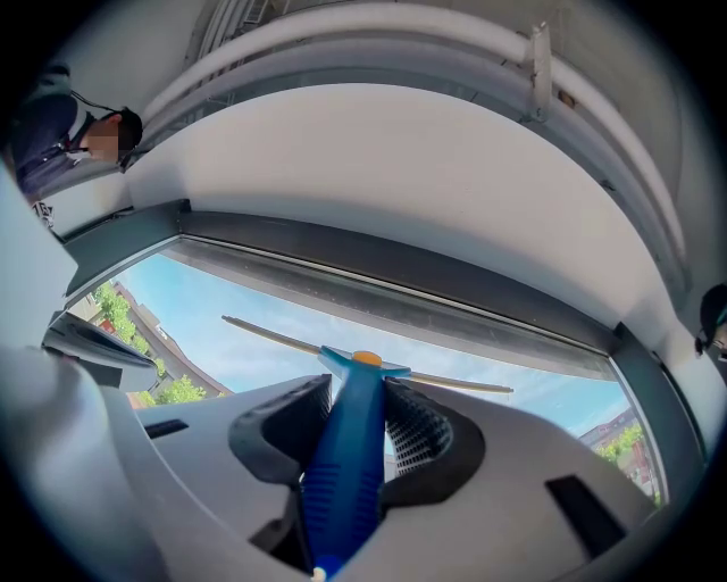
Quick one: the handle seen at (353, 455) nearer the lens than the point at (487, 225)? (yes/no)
yes

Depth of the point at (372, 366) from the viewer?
0.11 m

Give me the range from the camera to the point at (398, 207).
0.29 m

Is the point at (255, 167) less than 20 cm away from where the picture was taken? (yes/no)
no

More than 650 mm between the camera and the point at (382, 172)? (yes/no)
no

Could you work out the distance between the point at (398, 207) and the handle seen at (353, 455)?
0.34 m

